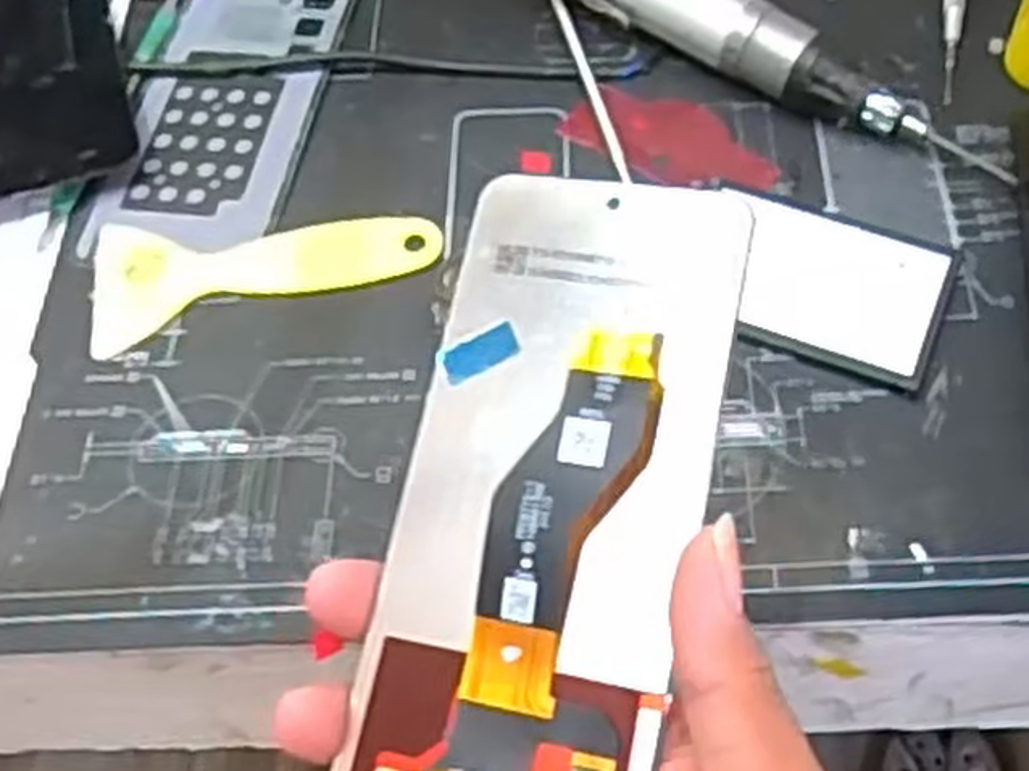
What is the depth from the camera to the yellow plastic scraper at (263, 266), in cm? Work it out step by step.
Edge pixels: (93, 264), (441, 255)
True span parallel to the image plane ≈ 12.8 cm
Span in the image = √((441 − 93)² + (264 − 255)²) = 348 px
Focal length ≈ 1180 px
Depth = focal length × true span / span in the image = 1180 × 12.8 / 348 = 43.4 cm
